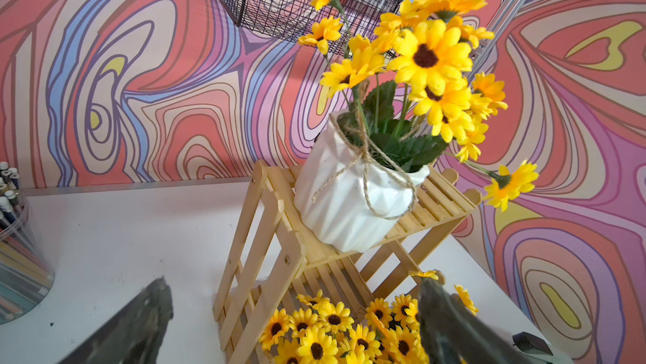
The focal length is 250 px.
**Question:** Suppose a depth sensor's output is colored so far things are bright and near things are dark. Which of the twine at (364, 156) or the top tier at (443, 204) shows up brighter?
**Answer:** The top tier.

**Question:** Turning the camera which way, right or left, would succeed in moving the top tier at (443, 204) toward the centre of the frame?
**Answer:** Right.

